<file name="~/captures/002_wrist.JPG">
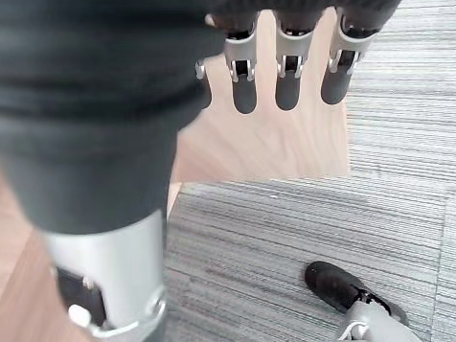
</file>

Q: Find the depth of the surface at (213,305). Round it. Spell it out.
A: Sixty-one centimetres.
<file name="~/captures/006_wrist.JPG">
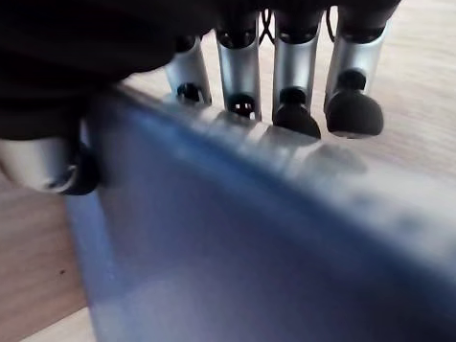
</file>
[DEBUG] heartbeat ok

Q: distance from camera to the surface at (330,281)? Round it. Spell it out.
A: Five centimetres.
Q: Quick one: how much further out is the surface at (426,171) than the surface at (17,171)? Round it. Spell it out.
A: Six centimetres.
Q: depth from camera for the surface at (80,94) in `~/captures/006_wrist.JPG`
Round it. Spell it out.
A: Eight centimetres.
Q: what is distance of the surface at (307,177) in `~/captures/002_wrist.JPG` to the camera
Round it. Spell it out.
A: Fifty-nine centimetres.
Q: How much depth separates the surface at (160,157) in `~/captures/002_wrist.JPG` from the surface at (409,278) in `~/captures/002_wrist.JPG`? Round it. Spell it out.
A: Forty-six centimetres.
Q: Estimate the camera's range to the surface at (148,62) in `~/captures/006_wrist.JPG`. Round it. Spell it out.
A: Seven centimetres.
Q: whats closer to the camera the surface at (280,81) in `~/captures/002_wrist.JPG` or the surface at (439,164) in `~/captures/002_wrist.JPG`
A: The surface at (280,81) in `~/captures/002_wrist.JPG`.
